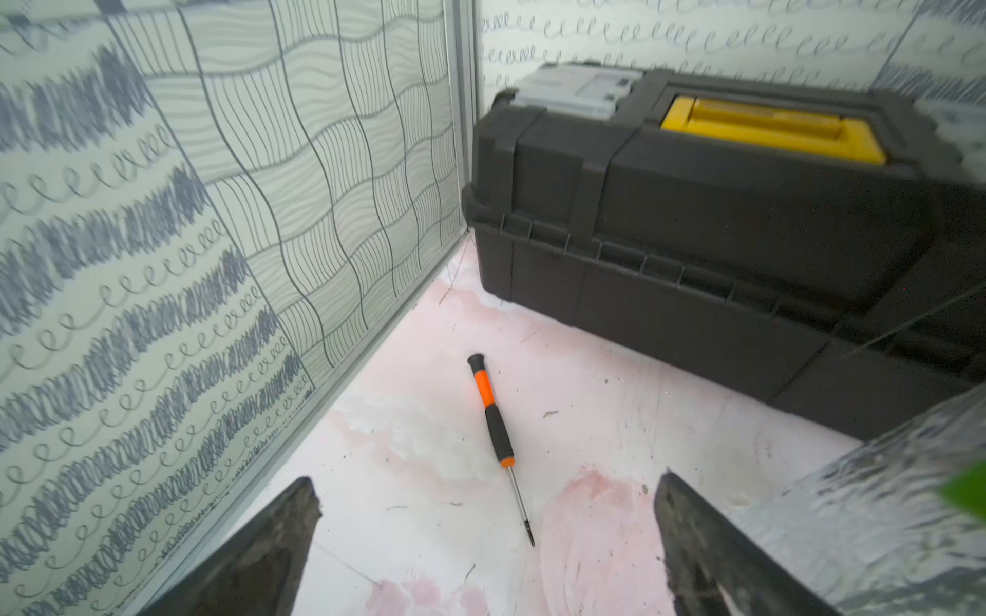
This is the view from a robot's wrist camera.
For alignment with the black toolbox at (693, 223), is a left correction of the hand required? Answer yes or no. No.
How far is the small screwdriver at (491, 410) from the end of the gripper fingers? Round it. Approximately 8 in.
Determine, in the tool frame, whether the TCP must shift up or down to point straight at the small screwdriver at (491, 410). Down.
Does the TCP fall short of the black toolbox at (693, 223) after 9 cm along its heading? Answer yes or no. Yes.
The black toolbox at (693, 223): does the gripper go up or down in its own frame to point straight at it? Up.
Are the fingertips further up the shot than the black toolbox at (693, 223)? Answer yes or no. No.
